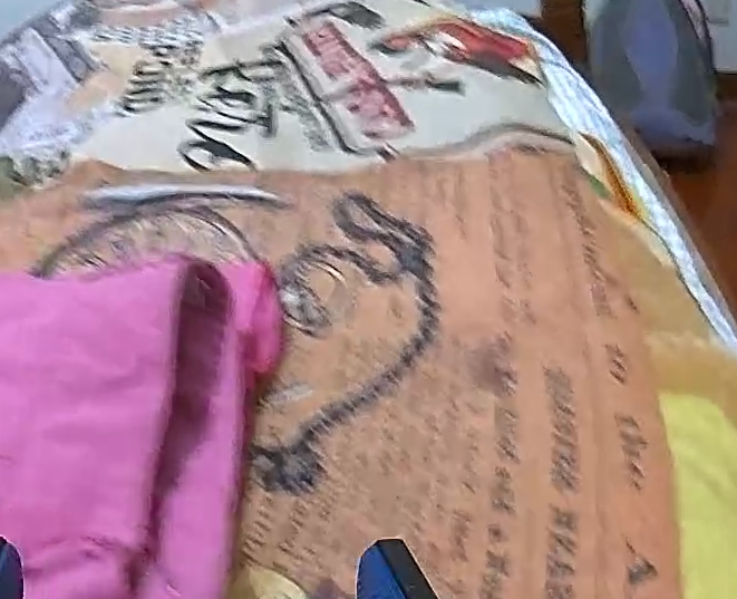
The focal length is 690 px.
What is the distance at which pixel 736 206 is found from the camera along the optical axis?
129.2 centimetres

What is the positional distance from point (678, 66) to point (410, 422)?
1.351 m

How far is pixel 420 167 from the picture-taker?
0.427 m

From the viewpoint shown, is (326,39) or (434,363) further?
(326,39)

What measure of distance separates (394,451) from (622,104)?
1308mm

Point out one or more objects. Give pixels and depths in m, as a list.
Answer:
- blue backpack [656,60]: 1.330 m

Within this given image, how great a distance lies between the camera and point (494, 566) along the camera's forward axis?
8.58 inches

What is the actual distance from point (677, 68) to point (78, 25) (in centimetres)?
117.2

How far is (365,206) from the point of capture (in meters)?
0.406

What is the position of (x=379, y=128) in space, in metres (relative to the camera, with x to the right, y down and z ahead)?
(0.012, -0.126, 0.505)

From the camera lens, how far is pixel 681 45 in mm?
1317

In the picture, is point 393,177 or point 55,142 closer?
point 393,177

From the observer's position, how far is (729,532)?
0.235 m

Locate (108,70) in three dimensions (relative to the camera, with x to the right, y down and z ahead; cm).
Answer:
(-26.7, -25.6, 68.4)

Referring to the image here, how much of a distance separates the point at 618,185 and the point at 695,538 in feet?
1.012

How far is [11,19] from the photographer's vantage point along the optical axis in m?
1.463

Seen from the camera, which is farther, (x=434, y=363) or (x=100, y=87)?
(x=100, y=87)

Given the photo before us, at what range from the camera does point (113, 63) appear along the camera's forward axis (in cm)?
69.4
